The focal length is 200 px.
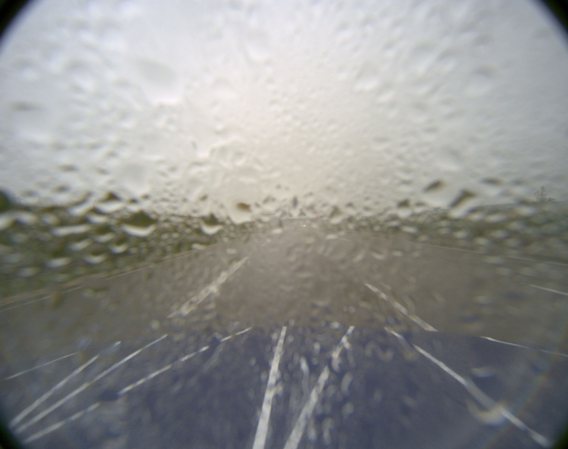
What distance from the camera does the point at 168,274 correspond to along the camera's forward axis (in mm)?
7321

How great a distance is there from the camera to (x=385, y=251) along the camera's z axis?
10995 mm

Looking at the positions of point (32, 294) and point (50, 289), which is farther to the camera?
point (50, 289)

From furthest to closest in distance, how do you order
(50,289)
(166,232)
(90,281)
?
(166,232) → (90,281) → (50,289)

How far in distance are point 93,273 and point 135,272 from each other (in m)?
1.57

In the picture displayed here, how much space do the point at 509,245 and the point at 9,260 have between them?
2168 cm

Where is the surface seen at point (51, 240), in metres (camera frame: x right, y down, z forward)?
(-11.55, 0.70, 9.87)

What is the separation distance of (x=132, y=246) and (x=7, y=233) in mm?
5142

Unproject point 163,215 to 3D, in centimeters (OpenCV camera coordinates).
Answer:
(-1393, -129, 2277)

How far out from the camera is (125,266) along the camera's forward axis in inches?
353

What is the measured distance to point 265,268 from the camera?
714 cm

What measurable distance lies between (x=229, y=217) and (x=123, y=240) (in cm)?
3624

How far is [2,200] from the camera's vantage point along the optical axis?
10.4 m

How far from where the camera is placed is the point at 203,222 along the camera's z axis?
3038 centimetres

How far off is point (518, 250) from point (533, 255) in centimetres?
64

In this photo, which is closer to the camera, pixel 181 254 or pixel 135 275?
pixel 135 275

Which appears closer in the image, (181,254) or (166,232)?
(181,254)

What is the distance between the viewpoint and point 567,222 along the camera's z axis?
780 cm

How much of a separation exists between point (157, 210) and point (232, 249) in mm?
13114

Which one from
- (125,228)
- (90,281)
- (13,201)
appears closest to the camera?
(90,281)

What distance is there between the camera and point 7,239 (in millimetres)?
8744

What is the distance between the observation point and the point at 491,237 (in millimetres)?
10248

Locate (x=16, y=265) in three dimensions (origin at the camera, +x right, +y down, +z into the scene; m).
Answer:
(-10.84, 1.54, 8.04)
